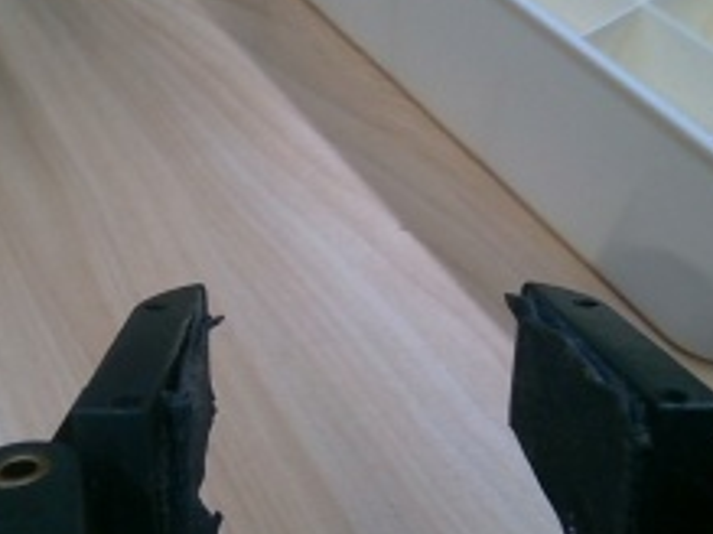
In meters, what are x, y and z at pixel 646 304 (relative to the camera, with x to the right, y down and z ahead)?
(0.093, 0.012, 0.235)

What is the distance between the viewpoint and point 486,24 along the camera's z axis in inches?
8.98

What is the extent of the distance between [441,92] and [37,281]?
0.163 metres

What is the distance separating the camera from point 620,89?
0.195 meters

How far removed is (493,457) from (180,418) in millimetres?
155

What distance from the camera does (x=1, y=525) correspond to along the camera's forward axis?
2.28 inches

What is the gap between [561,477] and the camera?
0.087 meters

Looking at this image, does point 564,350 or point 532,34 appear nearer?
point 564,350

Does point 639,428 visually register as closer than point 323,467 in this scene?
Yes

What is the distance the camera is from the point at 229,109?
28.9 centimetres

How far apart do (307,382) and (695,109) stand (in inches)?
6.63

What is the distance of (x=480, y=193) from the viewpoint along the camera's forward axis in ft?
0.885

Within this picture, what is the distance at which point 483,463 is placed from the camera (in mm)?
211

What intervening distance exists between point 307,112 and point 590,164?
118 mm

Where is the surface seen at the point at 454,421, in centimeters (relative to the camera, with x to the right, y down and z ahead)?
(2.9, 4.7, 21.8)

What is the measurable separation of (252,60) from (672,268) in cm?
18.8

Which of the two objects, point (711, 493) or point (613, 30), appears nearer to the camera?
point (711, 493)

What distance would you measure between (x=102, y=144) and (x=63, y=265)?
0.191ft

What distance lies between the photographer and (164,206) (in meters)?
0.260

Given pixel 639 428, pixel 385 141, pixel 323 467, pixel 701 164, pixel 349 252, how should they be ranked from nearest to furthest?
pixel 639 428
pixel 701 164
pixel 323 467
pixel 349 252
pixel 385 141

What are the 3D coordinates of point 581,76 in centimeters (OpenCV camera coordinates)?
(6.2, -5.3, 20.4)

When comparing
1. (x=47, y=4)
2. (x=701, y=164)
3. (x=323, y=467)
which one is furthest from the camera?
(x=47, y=4)

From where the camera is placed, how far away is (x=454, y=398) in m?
0.223
